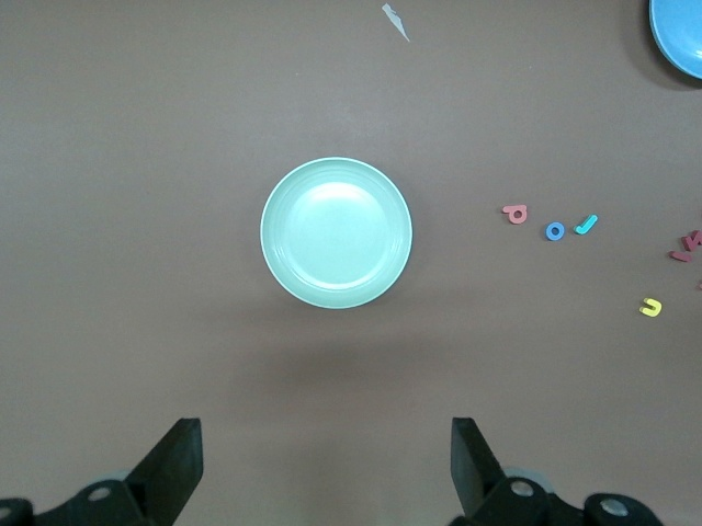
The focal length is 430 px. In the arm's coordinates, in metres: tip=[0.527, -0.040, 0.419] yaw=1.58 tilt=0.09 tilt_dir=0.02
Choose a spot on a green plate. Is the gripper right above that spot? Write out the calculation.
Green plate: pixel (335, 221)
Going straight down, the gripper lands at: (346, 257)
Error right in the image ≈ -0.014 m
Error up in the image ≈ 0.048 m
Image right, in the arm's axes = (cos(yaw), sin(yaw)) = (cos(1.58), sin(1.58)) = (-0.009, 1.000)
Image up, in the arm's axes = (-sin(yaw), cos(yaw)) = (-1.000, -0.009)
Move = error right × image right + error up × image up = -0.014 × (-0.009, 1.000) + 0.048 × (-1.000, -0.009) = (-0.048, -0.014) m
New position = tip + move = (0.527, -0.040) + (-0.048, -0.014) = (0.479, -0.054) m
Length of the move = √((-0.048)² + (-0.014)²) = 0.050 m
Lined up (within 0.02 m)? 0.050 ≥ 0.02, so no
